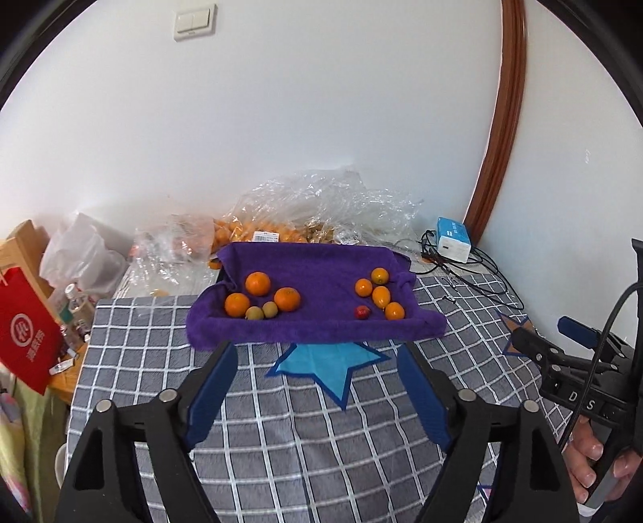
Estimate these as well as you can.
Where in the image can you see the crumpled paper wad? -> The camera can't see the crumpled paper wad from here.
Tell me if the spot at column 503, row 227 is farther away than the purple towel located at column 318, row 326. True or false? -> true
